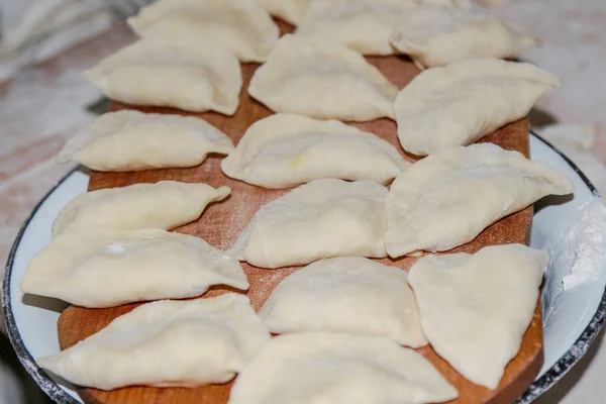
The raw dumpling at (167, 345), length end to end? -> 9.2 cm or so.
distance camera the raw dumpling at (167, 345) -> Around 43.0 cm.
